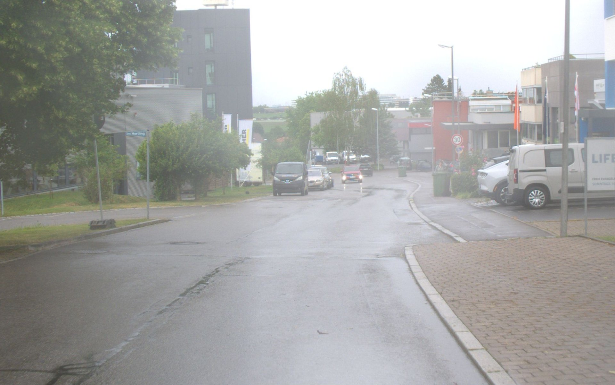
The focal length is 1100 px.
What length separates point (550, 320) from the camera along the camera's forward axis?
10460 millimetres

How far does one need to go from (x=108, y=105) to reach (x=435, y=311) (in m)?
11.8

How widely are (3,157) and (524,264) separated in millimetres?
11433

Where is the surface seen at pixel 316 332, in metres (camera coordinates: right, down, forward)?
(0.11, 1.33, 10.27)

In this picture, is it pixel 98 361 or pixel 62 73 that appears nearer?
pixel 98 361

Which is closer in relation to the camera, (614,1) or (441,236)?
(441,236)

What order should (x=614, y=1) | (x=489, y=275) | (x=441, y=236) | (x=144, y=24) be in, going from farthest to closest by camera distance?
(x=614, y=1), (x=441, y=236), (x=144, y=24), (x=489, y=275)

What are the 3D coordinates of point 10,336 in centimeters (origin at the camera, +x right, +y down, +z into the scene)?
(-267, 132, 991)

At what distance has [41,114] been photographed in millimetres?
19301

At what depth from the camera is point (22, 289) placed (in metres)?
13.9

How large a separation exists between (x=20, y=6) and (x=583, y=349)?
11266 mm

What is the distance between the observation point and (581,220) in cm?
2581

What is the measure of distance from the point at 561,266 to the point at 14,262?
8.75 m

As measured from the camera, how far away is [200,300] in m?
12.7

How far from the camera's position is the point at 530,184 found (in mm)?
30409

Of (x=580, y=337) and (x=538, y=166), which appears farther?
(x=538, y=166)

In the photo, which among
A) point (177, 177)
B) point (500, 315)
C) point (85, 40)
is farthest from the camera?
point (177, 177)

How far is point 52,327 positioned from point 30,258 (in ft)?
28.0

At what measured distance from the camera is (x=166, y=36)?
22.2 metres

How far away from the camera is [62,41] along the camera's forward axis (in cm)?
1757

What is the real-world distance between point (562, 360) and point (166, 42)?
1540 cm

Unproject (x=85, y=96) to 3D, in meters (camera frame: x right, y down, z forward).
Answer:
(-3.93, -1.64, 19.58)

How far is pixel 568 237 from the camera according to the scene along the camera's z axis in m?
21.8
